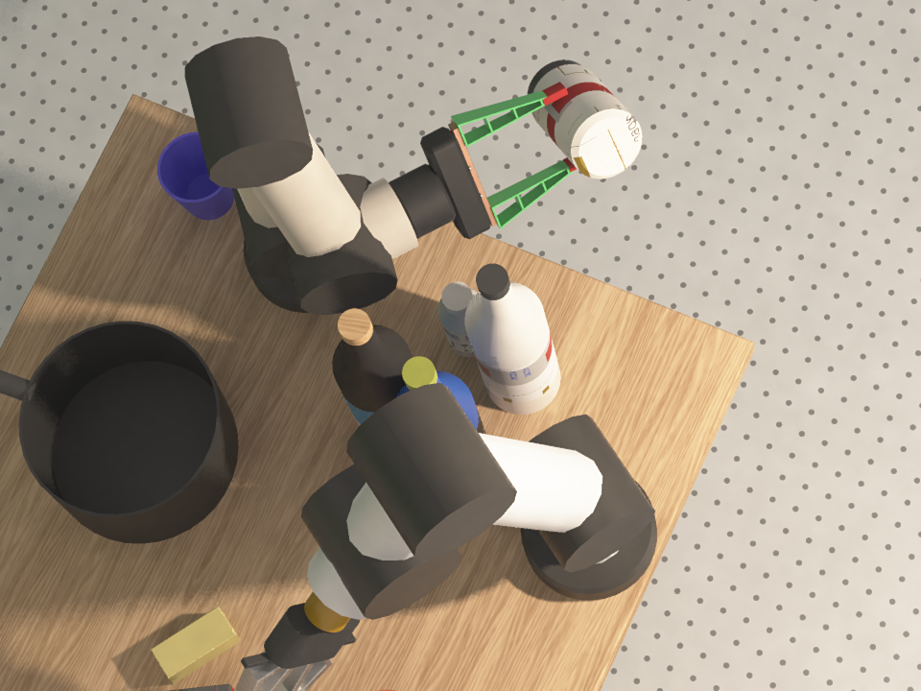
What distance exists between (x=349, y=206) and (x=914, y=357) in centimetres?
103.0

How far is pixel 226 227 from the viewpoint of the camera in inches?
121.63

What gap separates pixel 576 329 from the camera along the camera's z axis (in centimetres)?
301.2

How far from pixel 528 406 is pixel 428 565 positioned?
39.1 cm

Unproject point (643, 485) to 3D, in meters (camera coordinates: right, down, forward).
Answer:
(0.180, 0.138, 2.953)

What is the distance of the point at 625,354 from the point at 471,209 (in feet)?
0.751

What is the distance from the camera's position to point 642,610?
355.5 cm

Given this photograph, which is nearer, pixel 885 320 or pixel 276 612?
pixel 276 612

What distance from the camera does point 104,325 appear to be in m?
2.947

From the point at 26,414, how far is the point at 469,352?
1.458 feet

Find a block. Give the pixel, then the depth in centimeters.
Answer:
(195,645), 292.4 centimeters

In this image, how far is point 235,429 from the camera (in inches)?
118.31

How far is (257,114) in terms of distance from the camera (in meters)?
2.661

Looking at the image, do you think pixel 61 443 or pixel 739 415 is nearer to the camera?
pixel 61 443

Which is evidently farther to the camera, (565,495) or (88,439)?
(88,439)

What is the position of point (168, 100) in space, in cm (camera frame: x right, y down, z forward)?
(-37.5, -31.4, 383.4)

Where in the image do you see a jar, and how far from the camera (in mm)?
(587, 121), 2850 mm

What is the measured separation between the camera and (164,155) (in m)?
3.036

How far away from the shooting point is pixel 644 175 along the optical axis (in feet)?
12.231
